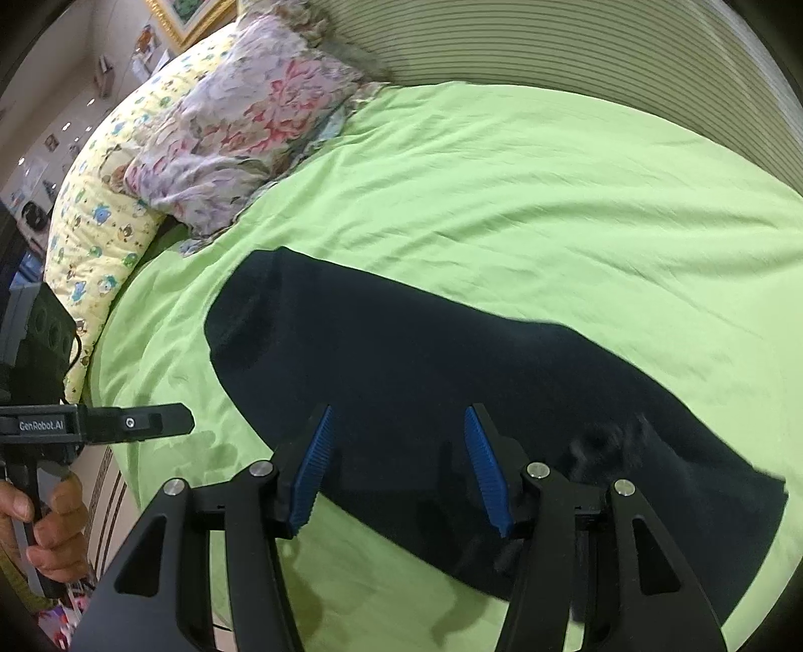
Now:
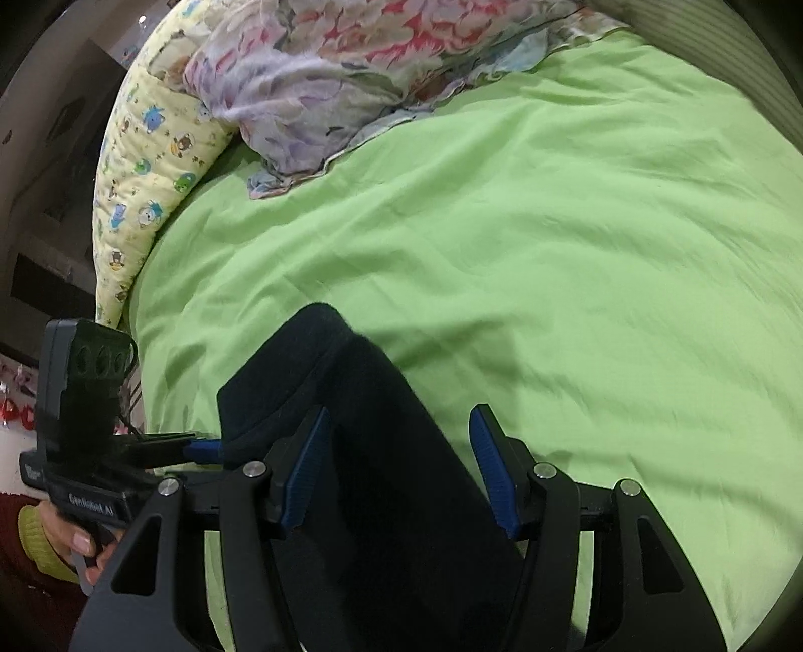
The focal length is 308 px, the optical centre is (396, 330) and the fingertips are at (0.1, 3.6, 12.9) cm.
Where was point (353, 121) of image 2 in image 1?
[245, 192]
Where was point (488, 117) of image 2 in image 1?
[318, 165]
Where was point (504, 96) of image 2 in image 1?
[325, 153]
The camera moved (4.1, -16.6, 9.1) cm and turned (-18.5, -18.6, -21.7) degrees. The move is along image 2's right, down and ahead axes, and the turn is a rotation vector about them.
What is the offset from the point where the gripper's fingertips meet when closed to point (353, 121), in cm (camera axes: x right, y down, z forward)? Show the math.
In image 1: (245, 192)
Lens distortion: too large to triangulate
Depth ≈ 21.0 cm
Right of the camera ≈ -3.6 cm
Down from the camera ≈ -17.3 cm
Offset = (right, down, depth) - fingertips = (-3.6, -17.3, 21.0) - (0.1, 3.6, 12.9) = (-3.7, -20.9, 8.1) cm
Between the fingers? no
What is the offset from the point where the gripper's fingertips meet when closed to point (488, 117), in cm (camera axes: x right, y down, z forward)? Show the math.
In image 1: (318, 165)
Lens distortion: too large to triangulate
Depth ≈ 16.4 cm
Right of the camera ≈ 6.2 cm
Down from the camera ≈ -14.3 cm
Offset = (right, down, depth) - fingertips = (6.2, -14.3, 16.4) - (0.1, 3.6, 12.9) = (6.1, -17.9, 3.5) cm
Between the fingers? no
